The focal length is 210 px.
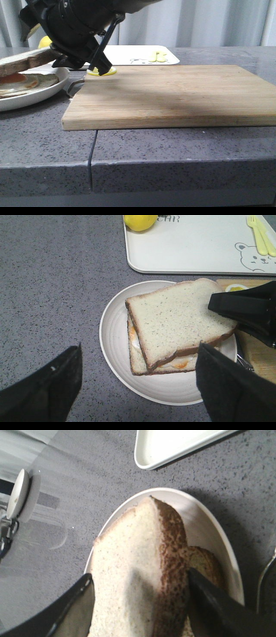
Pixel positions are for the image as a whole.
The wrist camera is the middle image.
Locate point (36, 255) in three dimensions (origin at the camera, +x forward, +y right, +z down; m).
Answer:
(0.402, -0.191, -0.101)

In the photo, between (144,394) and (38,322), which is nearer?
(144,394)

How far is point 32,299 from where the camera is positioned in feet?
1.123

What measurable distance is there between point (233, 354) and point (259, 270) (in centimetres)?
24.6

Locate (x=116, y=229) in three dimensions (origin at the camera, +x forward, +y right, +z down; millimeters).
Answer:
(479, -50, -179)

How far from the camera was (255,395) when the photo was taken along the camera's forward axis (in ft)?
0.224

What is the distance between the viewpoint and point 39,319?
32.2cm

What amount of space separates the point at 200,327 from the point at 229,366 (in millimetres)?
205

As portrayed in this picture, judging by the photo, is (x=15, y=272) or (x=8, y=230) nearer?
(x=15, y=272)

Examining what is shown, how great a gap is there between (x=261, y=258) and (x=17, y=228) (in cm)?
52.9

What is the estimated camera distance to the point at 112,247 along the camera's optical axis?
44.1cm

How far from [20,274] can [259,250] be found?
1.636ft

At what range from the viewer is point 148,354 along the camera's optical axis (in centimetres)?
26.6

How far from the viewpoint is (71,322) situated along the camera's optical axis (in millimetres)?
326

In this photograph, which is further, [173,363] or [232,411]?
[173,363]

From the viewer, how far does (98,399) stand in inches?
10.51

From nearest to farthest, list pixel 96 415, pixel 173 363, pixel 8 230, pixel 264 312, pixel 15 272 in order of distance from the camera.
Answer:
pixel 264 312 < pixel 96 415 < pixel 173 363 < pixel 15 272 < pixel 8 230

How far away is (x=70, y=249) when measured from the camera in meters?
0.423

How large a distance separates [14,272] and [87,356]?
0.687 feet

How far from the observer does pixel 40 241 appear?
42.5 cm

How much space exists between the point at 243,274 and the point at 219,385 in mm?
404

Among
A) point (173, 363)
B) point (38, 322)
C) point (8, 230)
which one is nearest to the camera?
point (173, 363)

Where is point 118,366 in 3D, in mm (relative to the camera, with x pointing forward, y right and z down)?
(283, -27, 77)
